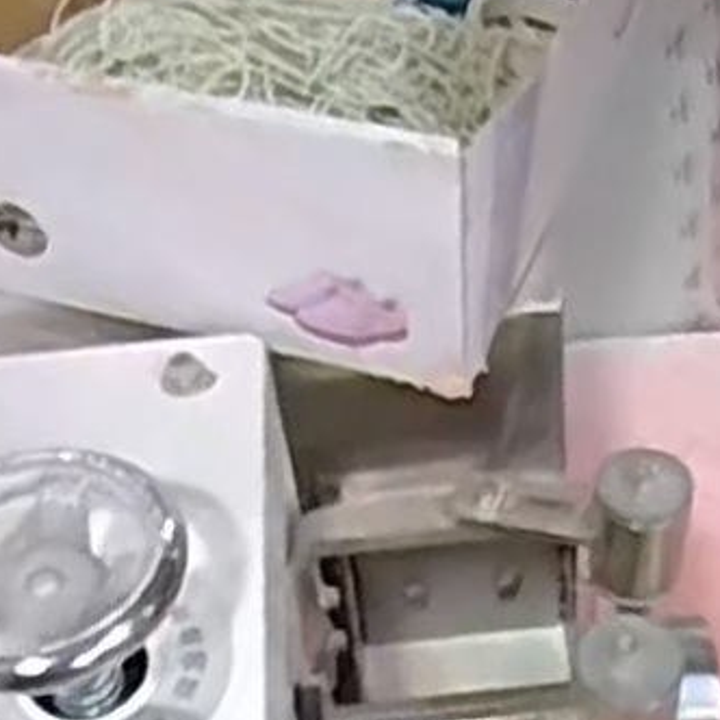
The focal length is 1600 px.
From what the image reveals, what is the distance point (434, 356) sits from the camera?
46.5cm

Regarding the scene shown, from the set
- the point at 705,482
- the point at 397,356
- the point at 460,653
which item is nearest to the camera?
the point at 397,356

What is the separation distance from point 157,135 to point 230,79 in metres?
0.052

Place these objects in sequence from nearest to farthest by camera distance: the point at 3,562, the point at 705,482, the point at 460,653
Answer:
1. the point at 3,562
2. the point at 460,653
3. the point at 705,482

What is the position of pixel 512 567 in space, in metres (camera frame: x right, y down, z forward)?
(0.056, 0.077, 0.586)

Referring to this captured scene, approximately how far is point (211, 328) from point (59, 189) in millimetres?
59

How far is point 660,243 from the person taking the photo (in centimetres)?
78.8

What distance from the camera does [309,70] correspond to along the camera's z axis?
50.7 cm

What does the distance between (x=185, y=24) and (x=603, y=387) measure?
0.371m

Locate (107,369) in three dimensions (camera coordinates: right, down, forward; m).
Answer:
(-0.074, 0.003, 0.485)

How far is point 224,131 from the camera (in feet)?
1.430

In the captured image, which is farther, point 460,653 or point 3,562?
point 460,653

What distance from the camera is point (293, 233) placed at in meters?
0.453

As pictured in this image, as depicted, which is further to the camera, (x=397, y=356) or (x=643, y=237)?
(x=643, y=237)

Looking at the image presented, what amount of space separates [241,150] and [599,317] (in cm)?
41.7

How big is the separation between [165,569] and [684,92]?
1.482 feet

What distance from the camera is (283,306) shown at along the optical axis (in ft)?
1.553

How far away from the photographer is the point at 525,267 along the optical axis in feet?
1.671

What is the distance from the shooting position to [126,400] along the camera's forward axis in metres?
0.468

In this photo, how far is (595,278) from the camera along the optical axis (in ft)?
2.628

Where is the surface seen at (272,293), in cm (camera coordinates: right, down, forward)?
(-2.5, -1.9, 47.1)

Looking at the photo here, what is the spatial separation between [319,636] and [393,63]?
190mm

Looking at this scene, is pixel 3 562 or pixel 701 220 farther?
pixel 701 220
